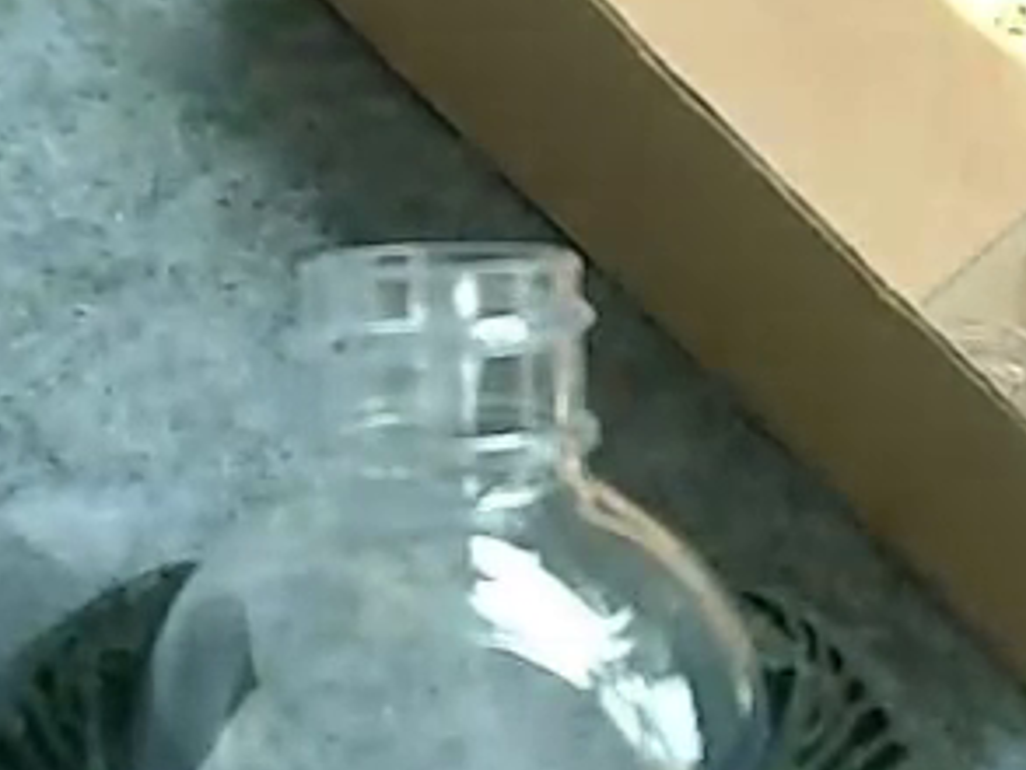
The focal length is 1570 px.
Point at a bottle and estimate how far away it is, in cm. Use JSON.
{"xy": [449, 747], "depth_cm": 10.7}
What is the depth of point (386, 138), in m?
0.204
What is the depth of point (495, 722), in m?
0.108
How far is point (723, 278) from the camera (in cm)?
18.7
